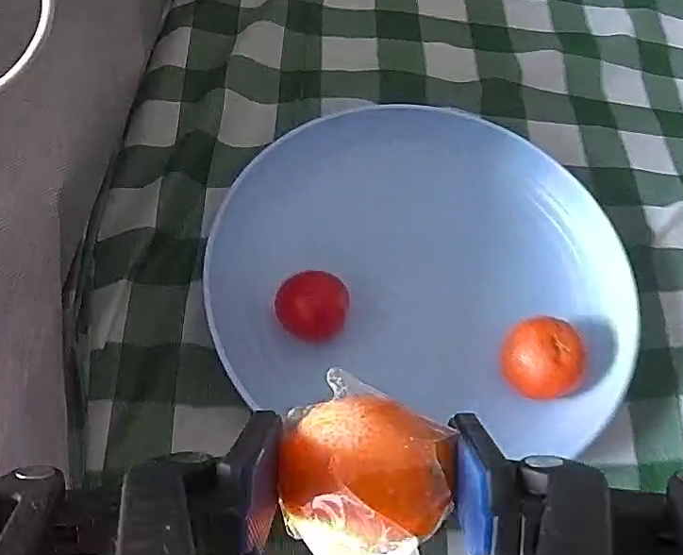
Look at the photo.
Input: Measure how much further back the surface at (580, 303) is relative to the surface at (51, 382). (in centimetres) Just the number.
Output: 9.5
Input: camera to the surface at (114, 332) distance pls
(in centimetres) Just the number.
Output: 29.4
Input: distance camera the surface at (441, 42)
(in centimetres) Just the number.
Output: 41.1
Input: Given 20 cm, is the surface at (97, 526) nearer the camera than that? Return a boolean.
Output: True
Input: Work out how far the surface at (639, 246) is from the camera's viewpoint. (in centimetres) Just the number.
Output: 35.1
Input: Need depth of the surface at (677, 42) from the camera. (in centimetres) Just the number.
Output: 43.9
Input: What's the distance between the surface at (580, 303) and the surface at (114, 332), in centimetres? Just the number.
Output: 21.4
